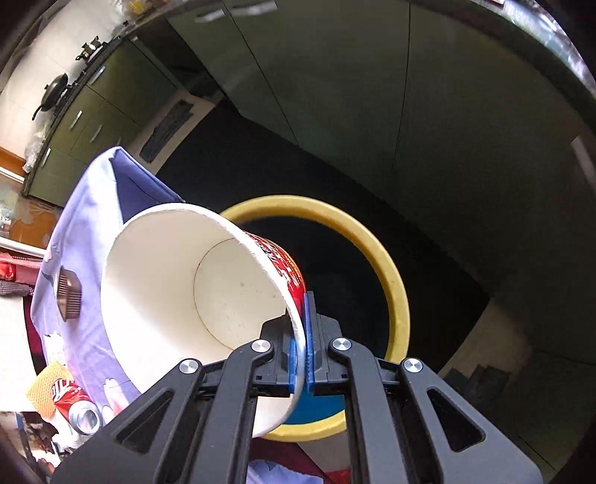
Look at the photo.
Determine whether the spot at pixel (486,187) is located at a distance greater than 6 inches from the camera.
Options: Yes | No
Yes
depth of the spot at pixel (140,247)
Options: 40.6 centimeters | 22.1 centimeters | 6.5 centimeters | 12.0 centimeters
12.0 centimeters
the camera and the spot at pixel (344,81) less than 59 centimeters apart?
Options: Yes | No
Yes
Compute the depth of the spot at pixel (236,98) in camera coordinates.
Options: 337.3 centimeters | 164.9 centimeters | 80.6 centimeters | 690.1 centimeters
80.6 centimeters
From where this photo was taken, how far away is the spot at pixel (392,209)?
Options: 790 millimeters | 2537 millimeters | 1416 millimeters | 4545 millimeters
790 millimeters
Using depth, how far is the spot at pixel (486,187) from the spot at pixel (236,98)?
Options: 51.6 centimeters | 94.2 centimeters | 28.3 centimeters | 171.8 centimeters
94.2 centimeters
